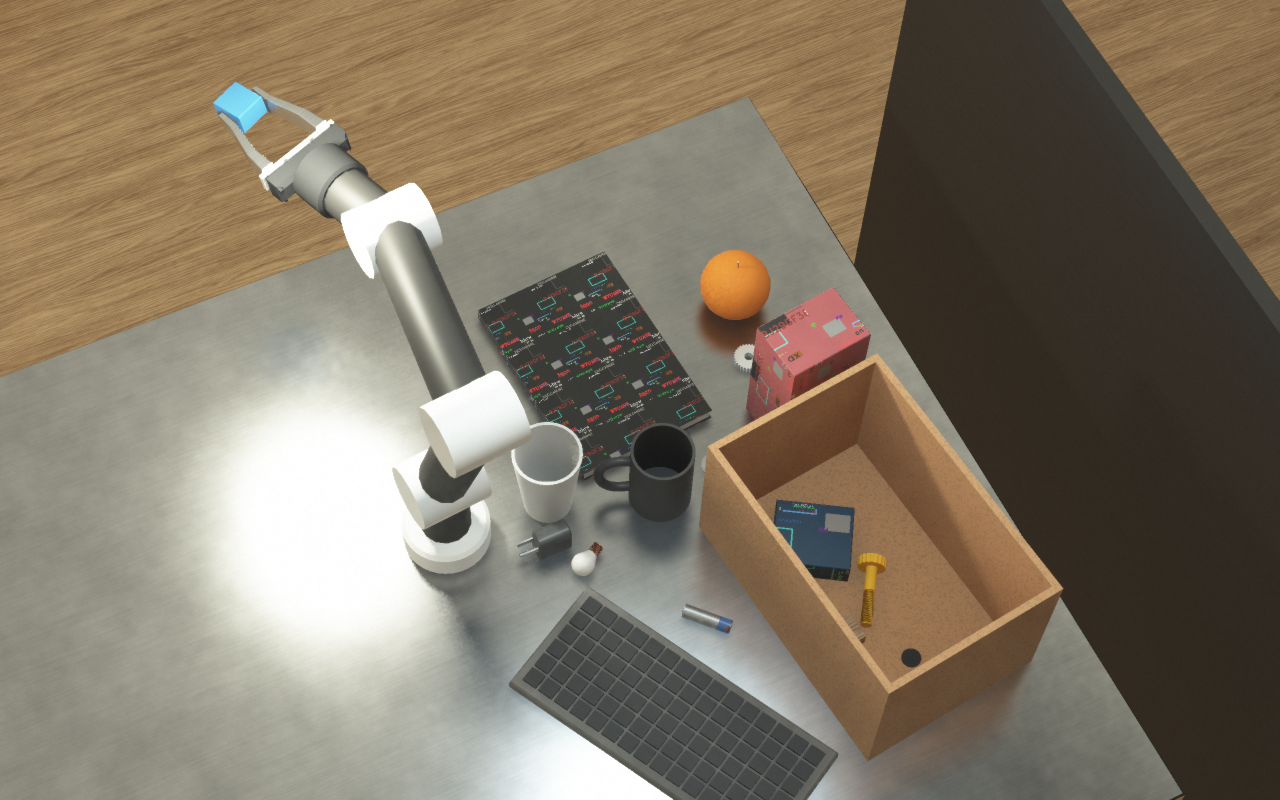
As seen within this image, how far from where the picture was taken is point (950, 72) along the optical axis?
259.8 cm

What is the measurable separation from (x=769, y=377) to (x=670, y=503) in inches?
6.37

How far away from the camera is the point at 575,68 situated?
379.8cm

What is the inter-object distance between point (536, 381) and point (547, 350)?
0.130 ft

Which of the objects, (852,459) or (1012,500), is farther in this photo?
(1012,500)

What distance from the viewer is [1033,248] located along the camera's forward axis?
2.57 m

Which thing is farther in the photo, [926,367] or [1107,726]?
[926,367]

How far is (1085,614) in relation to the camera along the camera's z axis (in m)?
2.83

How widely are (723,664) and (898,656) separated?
0.17 m

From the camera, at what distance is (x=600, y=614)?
228.3cm

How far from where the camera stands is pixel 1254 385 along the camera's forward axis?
2224 millimetres

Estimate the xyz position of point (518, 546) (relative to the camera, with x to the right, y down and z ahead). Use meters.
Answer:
(-0.122, 0.147, 2.311)

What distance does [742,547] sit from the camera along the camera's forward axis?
226.0 centimetres

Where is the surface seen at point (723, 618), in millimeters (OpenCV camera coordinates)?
(83, 218, 2288)

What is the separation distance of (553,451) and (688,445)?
0.14 metres

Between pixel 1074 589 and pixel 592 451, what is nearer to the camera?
pixel 592 451

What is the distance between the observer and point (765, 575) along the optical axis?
2.24 meters
